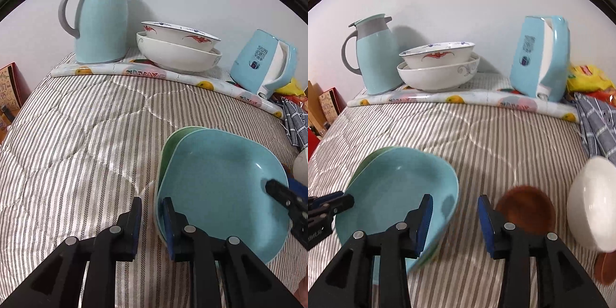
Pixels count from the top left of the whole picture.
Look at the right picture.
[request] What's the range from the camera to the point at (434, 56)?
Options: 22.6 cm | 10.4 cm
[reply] 22.6 cm
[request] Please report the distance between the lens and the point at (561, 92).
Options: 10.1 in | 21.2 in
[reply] 10.1 in
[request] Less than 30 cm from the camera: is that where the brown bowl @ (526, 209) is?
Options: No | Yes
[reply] Yes
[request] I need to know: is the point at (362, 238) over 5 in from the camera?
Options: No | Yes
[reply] No
